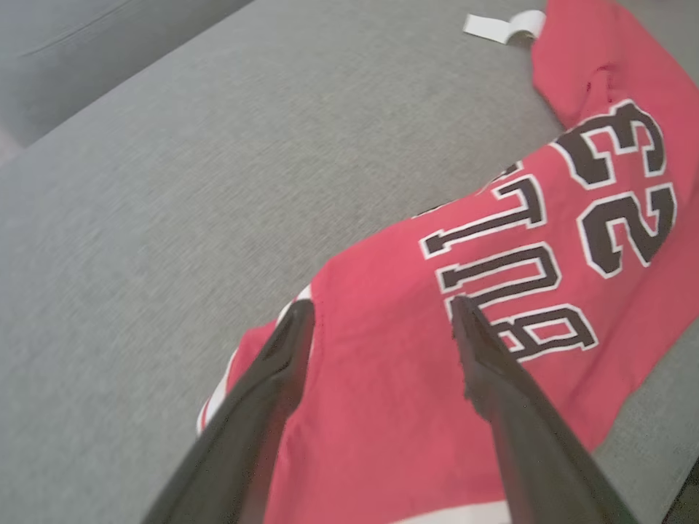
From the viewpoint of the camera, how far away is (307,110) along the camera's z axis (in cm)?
25.8

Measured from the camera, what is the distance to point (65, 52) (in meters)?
0.392

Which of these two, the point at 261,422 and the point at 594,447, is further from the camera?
the point at 594,447

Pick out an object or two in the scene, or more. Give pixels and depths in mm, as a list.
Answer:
- red cloth (366, 437): 168 mm

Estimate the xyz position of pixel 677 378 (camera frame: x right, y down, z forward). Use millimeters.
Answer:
(202, 72, 194)

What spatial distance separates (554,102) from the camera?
0.238 metres

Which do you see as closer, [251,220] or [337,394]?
[337,394]

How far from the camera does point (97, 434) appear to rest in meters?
0.183

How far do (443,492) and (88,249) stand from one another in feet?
0.799

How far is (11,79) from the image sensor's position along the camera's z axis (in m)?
0.390

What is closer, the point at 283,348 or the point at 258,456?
the point at 258,456

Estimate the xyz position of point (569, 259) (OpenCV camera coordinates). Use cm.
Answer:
(10.7, -0.1, 16.4)

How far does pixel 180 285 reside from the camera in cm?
21.1

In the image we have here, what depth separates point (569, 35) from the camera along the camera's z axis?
241 mm

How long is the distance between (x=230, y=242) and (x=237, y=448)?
171 millimetres

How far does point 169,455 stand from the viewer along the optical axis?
17.7 cm

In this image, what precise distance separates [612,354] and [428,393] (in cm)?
11.1

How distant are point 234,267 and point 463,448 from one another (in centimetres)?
15.7
